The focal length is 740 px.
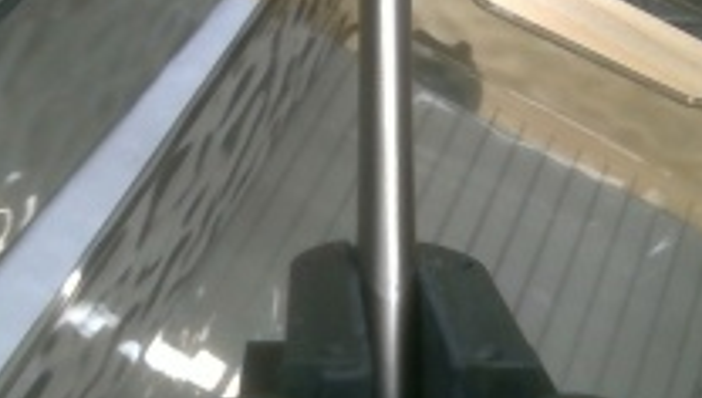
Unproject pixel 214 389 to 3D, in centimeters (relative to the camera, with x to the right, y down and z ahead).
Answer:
(-3.8, 5.3, 19.9)

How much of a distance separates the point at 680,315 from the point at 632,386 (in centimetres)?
3.0

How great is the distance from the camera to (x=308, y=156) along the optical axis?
23.6 centimetres

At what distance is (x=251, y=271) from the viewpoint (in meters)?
0.22

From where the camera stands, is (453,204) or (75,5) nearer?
(75,5)

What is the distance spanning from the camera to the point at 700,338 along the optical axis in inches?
9.00

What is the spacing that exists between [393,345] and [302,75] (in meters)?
0.15

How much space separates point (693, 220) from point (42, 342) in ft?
0.68

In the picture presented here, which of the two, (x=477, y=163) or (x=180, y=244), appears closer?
(x=180, y=244)

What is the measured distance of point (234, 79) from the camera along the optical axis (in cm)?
16.5

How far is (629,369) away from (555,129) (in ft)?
0.27

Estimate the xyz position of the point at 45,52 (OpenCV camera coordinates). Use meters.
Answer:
(-0.073, -0.035, 0.175)

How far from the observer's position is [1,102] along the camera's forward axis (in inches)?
6.63

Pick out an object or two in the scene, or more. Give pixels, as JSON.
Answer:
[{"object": "thin metal rod", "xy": [379, 52]}]

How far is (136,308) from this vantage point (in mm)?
173

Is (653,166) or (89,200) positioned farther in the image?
(653,166)

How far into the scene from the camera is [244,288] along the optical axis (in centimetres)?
21.4

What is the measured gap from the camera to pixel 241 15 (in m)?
0.26
